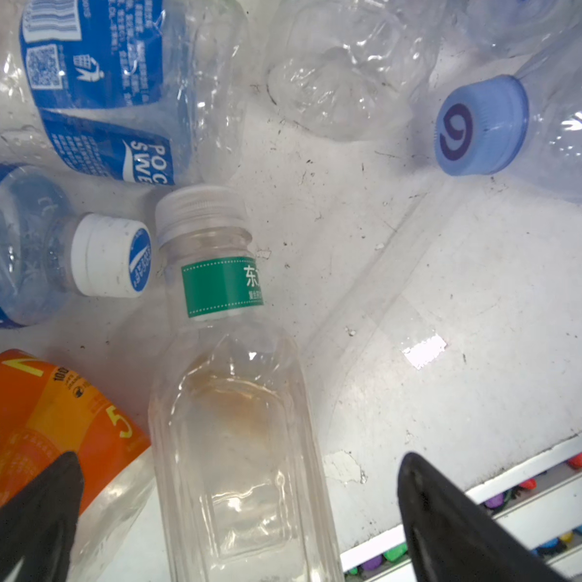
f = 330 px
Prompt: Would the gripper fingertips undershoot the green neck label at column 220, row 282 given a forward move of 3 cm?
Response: yes

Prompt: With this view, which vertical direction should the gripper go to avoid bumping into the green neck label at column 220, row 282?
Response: down

